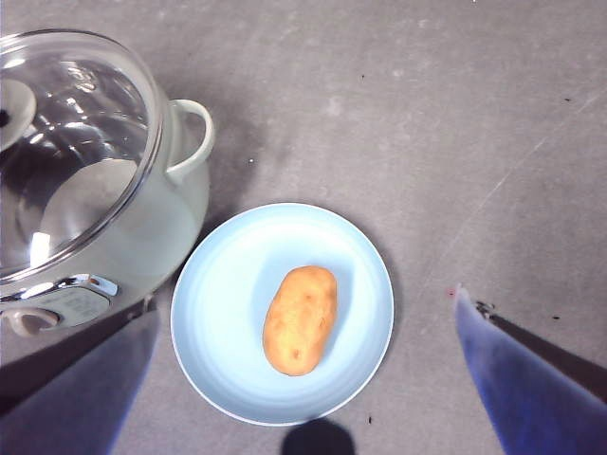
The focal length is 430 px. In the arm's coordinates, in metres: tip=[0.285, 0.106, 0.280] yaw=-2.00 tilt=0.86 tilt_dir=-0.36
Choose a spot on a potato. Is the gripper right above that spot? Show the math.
Potato: pixel (300, 318)
Going straight down, the gripper lands at: (331, 398)
Gap right in the picture ≈ -0.024 m
Gap up in the picture ≈ 0.054 m
Picture right, in the arm's axes = (cos(yaw), sin(yaw)) = (cos(-2.00), sin(-2.00)) = (-0.416, -0.909)
Picture up, in the arm's axes = (-sin(yaw), cos(yaw)) = (0.909, -0.416)
Move = gap right × picture right + gap up × picture up = -0.024 × (-0.416, -0.909) + 0.054 × (0.909, -0.416) = (0.059, -0.001) m
New position = tip + move = (0.285, 0.106) + (0.059, -0.001) = (0.344, 0.105) m
Length of the move = √(0.059² + (-0.001)²) = 0.059 m
Lined up (within 0.02 m)? 0.059 ≥ 0.02, so no
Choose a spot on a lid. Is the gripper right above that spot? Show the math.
Lid: pixel (81, 113)
Going straight down, the gripper lands at: (331, 398)
Gap right in the picture ≈ -0.244 m
Gap up in the picture ≈ 0.256 m
Picture right, in the arm's axes = (cos(yaw), sin(yaw)) = (cos(-2.00), sin(-2.00)) = (-0.416, -0.909)
Picture up, in the arm's axes = (-sin(yaw), cos(yaw)) = (0.909, -0.416)
Move = gap right × picture right + gap up × picture up = -0.244 × (-0.416, -0.909) + 0.256 × (0.909, -0.416) = (0.334, 0.115) m
New position = tip + move = (0.285, 0.106) + (0.334, 0.115) = (0.619, 0.221) m
Length of the move = √(0.334² + 0.115²) = 0.353 m
Lined up (within 0.02 m)? 0.353 ≥ 0.02, so no
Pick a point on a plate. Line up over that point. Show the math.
Plate: pixel (230, 279)
Going straight down, the gripper lands at: (331, 398)
Gap right in the picture ≈ -0.097 m
Gap up in the picture ≈ 0.107 m
Picture right, in the arm's axes = (cos(yaw), sin(yaw)) = (cos(-2.00), sin(-2.00)) = (-0.416, -0.909)
Picture up, in the arm's axes = (-sin(yaw), cos(yaw)) = (0.909, -0.416)
Move = gap right × picture right + gap up × picture up = -0.097 × (-0.416, -0.909) + 0.107 × (0.909, -0.416) = (0.138, 0.044) m
New position = tip + move = (0.285, 0.106) + (0.138, 0.044) = (0.423, 0.150) m
Length of the move = √(0.138² + 0.044²) = 0.145 m
Lined up already (within 0.02 m)? 0.145 ≥ 0.02, so no
